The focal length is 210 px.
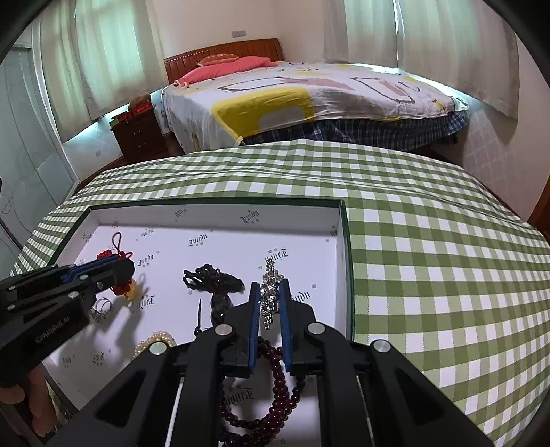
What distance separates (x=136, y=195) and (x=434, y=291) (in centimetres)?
37.4

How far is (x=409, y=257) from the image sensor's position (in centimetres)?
14.8

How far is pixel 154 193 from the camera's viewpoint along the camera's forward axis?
0.259 m

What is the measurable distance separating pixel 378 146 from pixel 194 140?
566 mm

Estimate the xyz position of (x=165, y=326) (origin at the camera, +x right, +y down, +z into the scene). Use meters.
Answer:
(-0.080, 0.074, 0.127)

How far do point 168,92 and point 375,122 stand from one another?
1541 millimetres

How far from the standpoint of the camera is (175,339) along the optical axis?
11.9 centimetres

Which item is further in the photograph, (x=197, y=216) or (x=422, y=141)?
(x=422, y=141)

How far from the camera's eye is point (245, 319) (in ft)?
0.266

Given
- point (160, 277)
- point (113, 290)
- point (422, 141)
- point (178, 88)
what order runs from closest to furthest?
point (113, 290), point (160, 277), point (422, 141), point (178, 88)

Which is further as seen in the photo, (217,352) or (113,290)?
(113,290)

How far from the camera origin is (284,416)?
77 millimetres

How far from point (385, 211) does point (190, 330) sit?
19.0cm

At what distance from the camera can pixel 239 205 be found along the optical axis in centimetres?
17.2

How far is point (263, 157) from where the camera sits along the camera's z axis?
1.056ft

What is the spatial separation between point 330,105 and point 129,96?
2.130 meters

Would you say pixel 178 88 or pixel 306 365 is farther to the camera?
pixel 178 88

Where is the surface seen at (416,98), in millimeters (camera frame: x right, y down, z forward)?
(584, -526, 618)

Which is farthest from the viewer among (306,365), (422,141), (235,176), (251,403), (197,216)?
(422,141)

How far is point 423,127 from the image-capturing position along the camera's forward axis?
2.097 feet

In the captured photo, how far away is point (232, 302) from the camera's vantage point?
13.9 cm

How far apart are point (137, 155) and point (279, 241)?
82.36 inches

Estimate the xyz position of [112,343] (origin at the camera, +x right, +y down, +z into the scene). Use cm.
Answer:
(-13.3, 9.5, 11.4)
